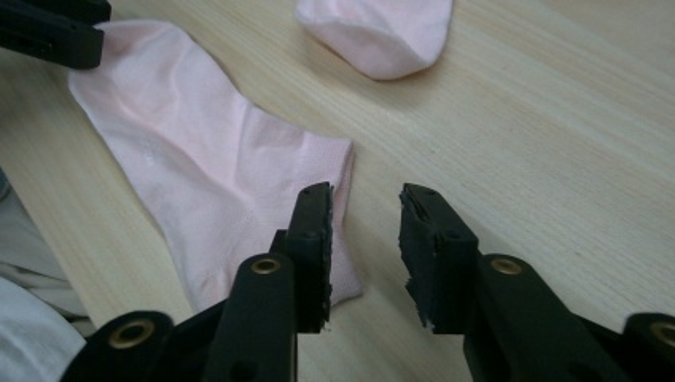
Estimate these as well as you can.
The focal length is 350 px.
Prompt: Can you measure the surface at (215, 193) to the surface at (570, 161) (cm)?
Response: roughly 14.6 cm

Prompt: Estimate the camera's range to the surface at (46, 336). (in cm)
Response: roughly 20.8 cm

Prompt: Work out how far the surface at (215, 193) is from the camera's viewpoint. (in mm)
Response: roughly 152 mm

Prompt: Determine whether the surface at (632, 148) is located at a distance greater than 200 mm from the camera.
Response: no

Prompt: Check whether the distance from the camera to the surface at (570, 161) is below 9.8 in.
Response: yes

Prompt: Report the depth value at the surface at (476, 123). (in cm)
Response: roughly 14.4 cm

